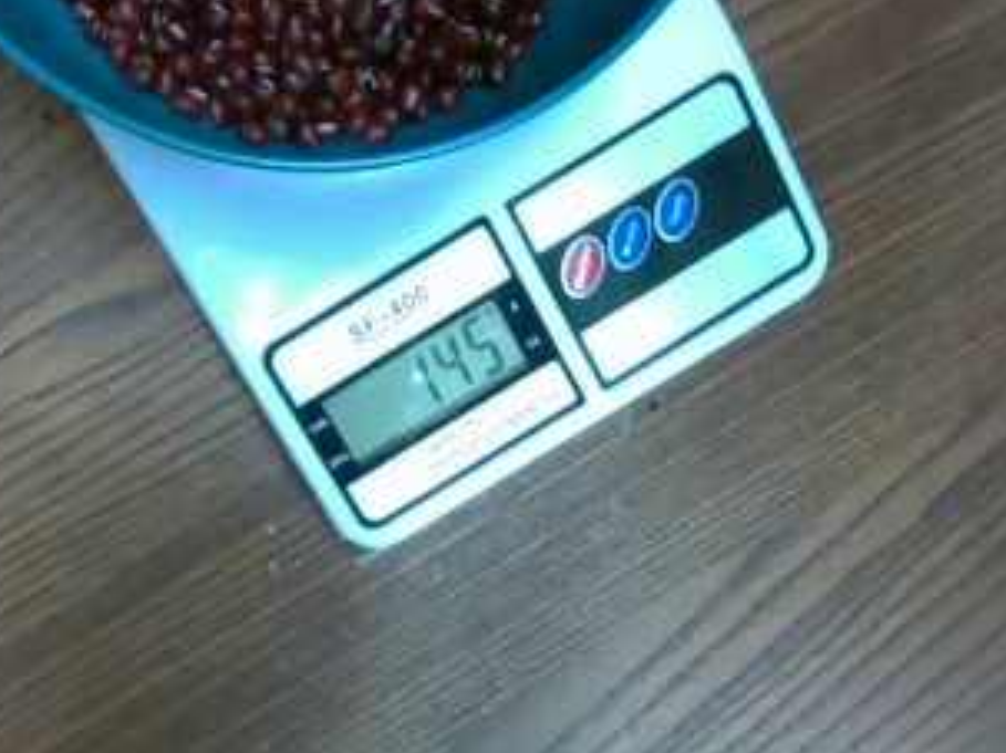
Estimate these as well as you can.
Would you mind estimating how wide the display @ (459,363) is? about 2.1 cm
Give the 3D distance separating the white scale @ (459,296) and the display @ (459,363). about 1.7 cm
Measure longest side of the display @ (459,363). about 5.2 cm
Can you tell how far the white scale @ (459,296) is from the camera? about 27.9 cm
